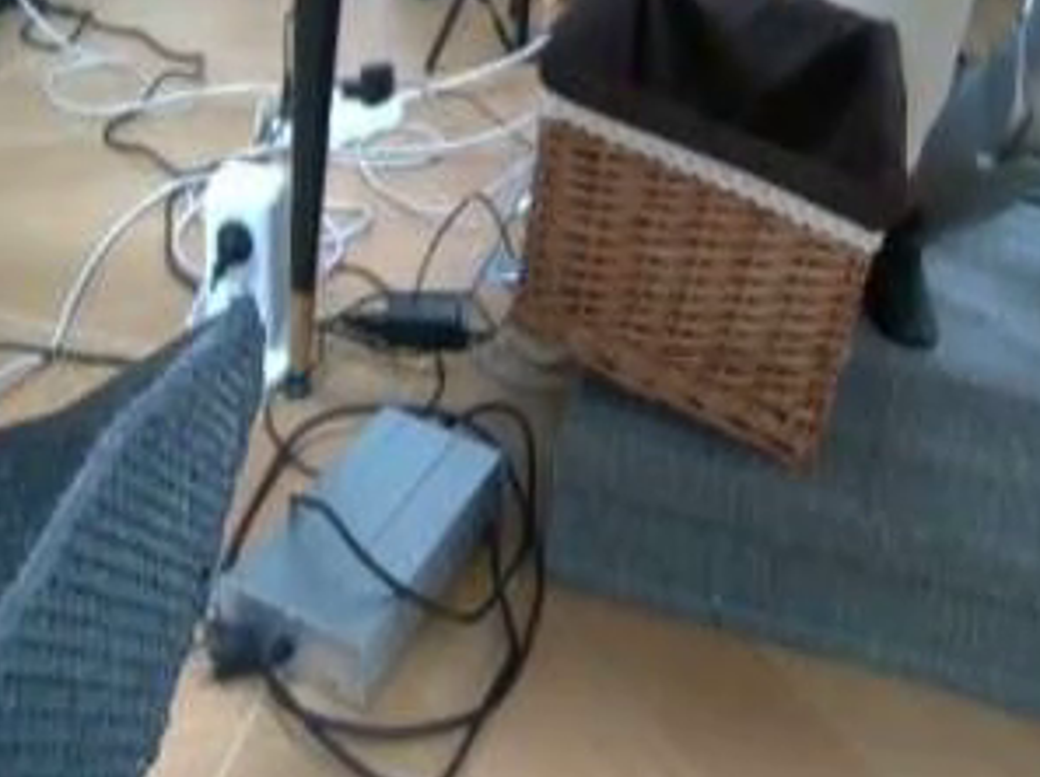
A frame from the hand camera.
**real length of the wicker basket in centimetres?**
28.8cm

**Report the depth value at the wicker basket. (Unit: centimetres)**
98.9cm

